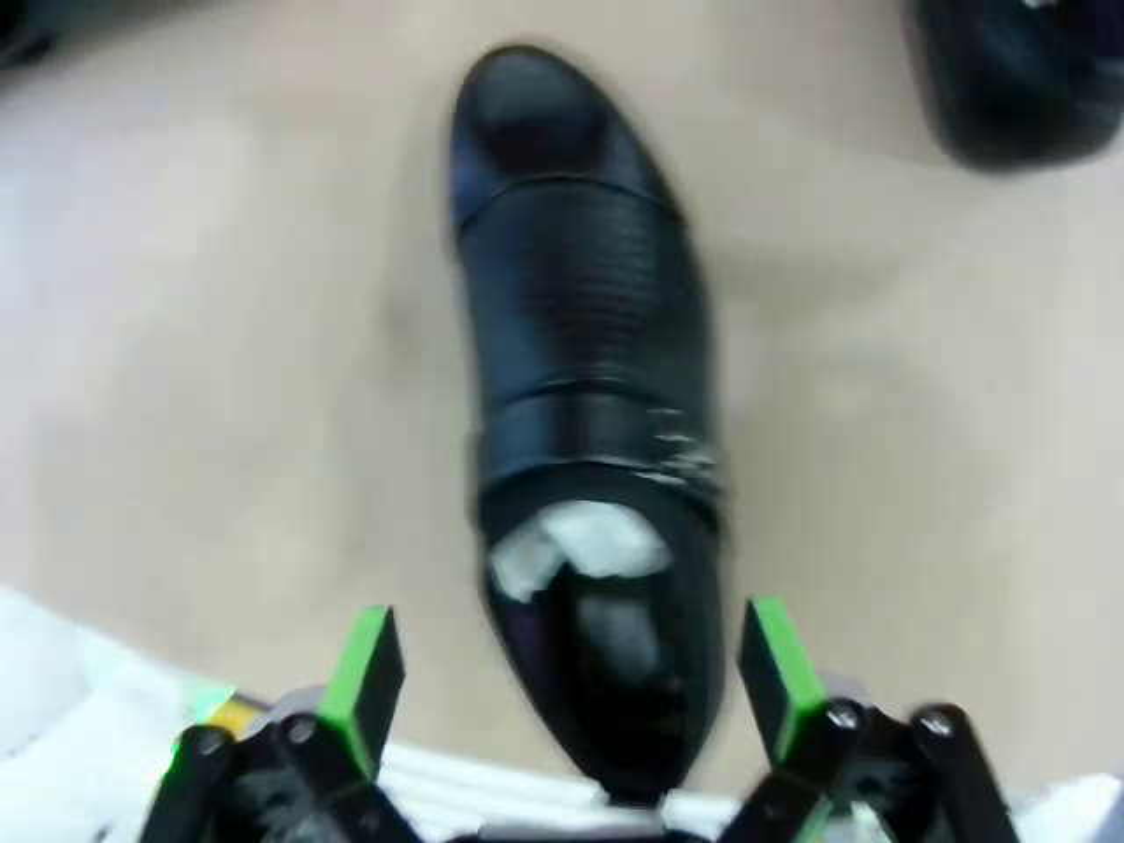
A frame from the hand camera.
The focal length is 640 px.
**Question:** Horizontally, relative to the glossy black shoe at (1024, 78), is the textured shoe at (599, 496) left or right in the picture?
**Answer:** left

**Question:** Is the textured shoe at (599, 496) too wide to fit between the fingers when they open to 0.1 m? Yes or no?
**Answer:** No.

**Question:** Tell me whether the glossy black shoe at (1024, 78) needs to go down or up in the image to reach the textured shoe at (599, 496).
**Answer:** down

